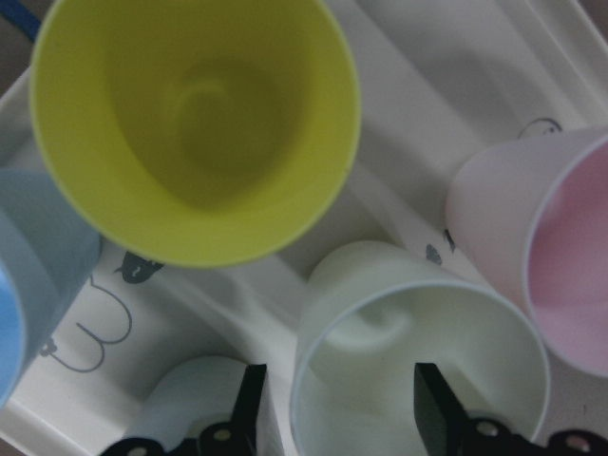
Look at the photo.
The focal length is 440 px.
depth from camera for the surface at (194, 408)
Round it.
around 16 cm
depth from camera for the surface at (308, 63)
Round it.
around 13 cm
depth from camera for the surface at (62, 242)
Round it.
around 14 cm
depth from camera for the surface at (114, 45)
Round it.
around 12 cm
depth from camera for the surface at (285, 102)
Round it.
around 17 cm
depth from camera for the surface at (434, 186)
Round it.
around 20 cm
